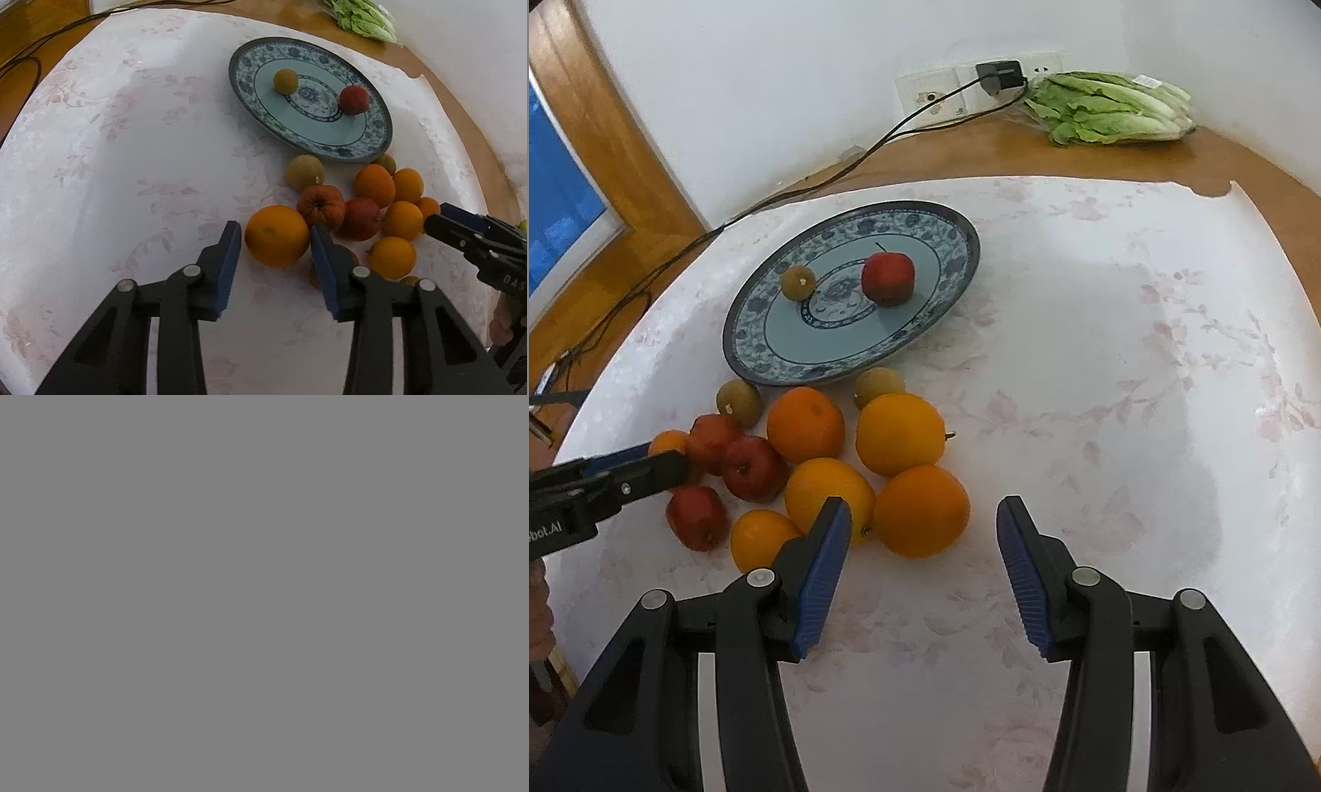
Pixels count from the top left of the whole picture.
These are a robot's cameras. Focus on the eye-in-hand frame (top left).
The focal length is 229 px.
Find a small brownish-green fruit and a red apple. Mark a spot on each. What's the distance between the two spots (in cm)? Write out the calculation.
Small brownish-green fruit: at (285, 80), depth ≈ 19.0 cm
Red apple: at (354, 99), depth ≈ 20.3 cm
Difference across the image ≈ 6.8 cm
Depth difference = 20.3 - 19.0 = 1.3 cm
Straight-line distance = sqrt(difference across the image^2 + depth difference^2) = sqrt(6.8^2 + 1.3^2) = 6.9 cm
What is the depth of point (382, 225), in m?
0.17
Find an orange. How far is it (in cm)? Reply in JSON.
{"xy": [277, 245], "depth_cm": 10.6}
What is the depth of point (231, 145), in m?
0.17
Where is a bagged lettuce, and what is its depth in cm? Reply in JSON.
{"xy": [361, 16], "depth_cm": 38.7}
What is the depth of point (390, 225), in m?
0.15
